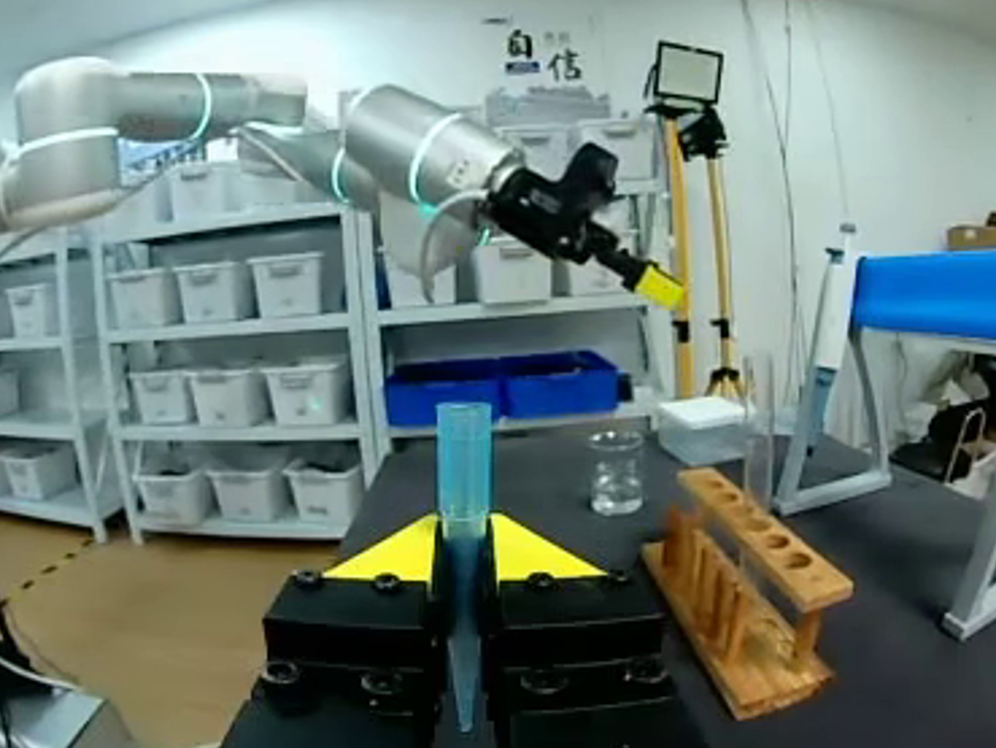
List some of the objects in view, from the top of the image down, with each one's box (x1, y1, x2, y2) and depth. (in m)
- white storage bin: [572, 119, 659, 181]; 2.016 m
- white storage bin: [499, 124, 572, 181]; 2.067 m
- white storage bin: [556, 232, 637, 297]; 2.052 m
- white storage bin: [472, 240, 553, 305]; 1.985 m
- white storage bin: [248, 251, 324, 319]; 2.085 m
- white storage bin: [173, 259, 256, 324]; 2.114 m
- white storage bin: [108, 267, 181, 329]; 2.082 m
- blue plastic bin: [499, 351, 621, 419]; 1.994 m
- white storage bin: [259, 356, 351, 427]; 2.067 m
- blue plastic bin: [386, 359, 505, 427]; 2.012 m
- white storage bin: [186, 367, 267, 427]; 2.085 m
- white storage bin: [130, 370, 194, 424]; 2.159 m
- glass beaker: [588, 429, 645, 516]; 0.597 m
- white storage bin: [3, 446, 78, 502]; 2.202 m
- white storage bin: [208, 454, 289, 524]; 2.117 m
- white storage bin: [286, 459, 364, 527]; 2.123 m
- wooden test tube rack: [642, 470, 853, 718]; 0.279 m

